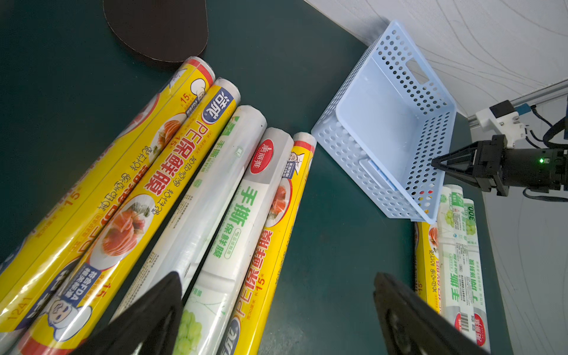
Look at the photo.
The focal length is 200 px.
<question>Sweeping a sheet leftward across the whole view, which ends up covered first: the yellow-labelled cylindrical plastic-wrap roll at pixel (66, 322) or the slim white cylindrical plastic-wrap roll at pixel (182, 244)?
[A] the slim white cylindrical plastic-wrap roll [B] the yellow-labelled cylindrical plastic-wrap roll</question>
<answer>A</answer>
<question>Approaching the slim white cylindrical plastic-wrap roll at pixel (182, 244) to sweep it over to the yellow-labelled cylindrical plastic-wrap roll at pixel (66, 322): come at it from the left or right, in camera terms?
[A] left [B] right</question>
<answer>B</answer>
